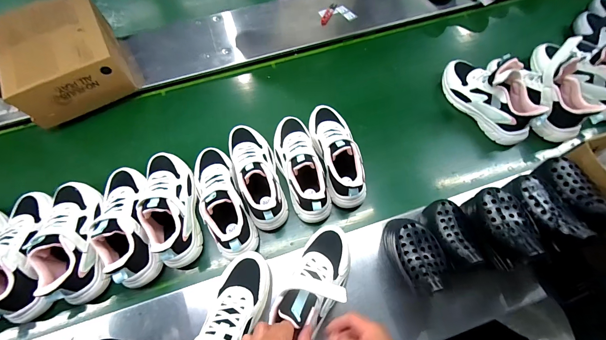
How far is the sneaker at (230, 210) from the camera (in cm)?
58.4
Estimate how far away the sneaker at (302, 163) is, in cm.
61.8
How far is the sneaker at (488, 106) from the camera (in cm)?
67.9
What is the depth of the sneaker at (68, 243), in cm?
56.6
